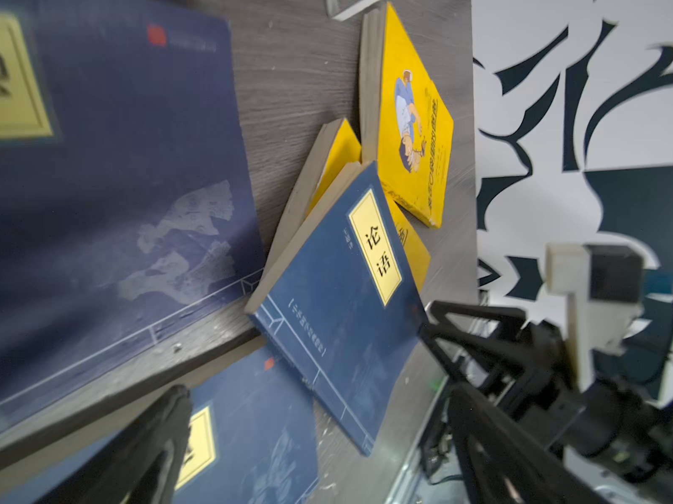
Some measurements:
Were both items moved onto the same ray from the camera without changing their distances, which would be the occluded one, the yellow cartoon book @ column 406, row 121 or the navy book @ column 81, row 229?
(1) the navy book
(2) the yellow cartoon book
(2) the yellow cartoon book
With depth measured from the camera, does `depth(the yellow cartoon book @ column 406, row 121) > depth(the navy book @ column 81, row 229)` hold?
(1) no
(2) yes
(2) yes
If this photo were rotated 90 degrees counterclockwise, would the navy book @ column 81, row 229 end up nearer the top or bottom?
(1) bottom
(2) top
(1) bottom
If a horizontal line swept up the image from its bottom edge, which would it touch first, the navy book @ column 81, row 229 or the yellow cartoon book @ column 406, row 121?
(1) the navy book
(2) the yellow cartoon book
(1) the navy book
